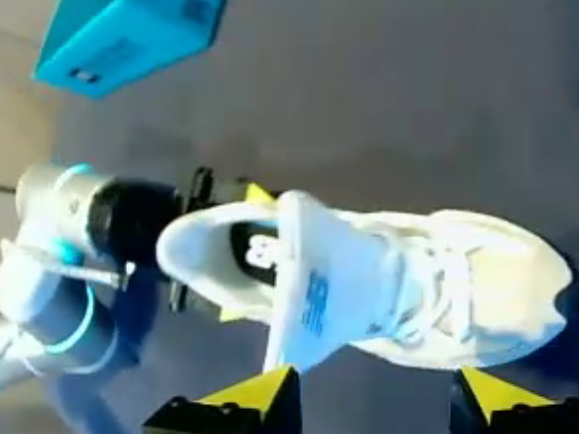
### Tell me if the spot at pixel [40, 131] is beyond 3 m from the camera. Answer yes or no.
no

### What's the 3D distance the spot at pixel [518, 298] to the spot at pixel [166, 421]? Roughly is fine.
about 0.19 m

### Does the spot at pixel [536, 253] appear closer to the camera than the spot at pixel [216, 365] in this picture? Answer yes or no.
yes

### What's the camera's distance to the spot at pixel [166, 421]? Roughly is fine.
about 0.08 m

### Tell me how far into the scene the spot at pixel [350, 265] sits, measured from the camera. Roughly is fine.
about 0.19 m

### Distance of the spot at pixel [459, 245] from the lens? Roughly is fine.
about 0.21 m

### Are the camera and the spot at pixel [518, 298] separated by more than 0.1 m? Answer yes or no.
yes

